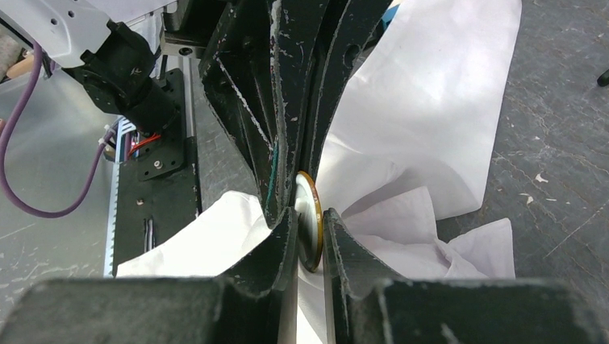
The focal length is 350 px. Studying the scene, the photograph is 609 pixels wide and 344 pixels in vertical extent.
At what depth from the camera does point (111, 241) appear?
17.26 inches

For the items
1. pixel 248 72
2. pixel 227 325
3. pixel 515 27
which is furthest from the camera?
pixel 515 27

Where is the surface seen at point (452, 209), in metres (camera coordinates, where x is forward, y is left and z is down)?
(0.329, -0.142, 0.036)

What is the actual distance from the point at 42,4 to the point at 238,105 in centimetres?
30.4

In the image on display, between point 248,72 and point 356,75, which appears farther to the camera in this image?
point 356,75

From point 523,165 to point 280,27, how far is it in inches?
12.28

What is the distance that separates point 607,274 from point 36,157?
74.7 centimetres

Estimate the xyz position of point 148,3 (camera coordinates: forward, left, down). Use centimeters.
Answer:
(68.7, 30.3, -32.8)

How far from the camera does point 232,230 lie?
15.37 inches

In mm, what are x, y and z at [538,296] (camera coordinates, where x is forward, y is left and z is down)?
(32, -22, 12)

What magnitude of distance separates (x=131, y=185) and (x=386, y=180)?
0.339 m

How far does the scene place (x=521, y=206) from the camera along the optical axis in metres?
0.315

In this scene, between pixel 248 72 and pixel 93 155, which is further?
pixel 93 155

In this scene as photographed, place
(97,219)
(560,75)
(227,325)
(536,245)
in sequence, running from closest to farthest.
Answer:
(227,325)
(536,245)
(560,75)
(97,219)

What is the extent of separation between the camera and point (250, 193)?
1.363 ft

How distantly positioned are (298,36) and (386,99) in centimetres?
31.8

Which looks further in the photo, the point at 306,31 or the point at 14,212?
the point at 14,212

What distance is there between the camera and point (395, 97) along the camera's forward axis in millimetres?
418

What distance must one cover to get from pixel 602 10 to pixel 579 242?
0.292 metres

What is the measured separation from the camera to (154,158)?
0.476 metres

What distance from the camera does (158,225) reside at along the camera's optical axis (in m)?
0.427

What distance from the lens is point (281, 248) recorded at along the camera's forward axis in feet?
0.319

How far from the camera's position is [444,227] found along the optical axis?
0.327 meters
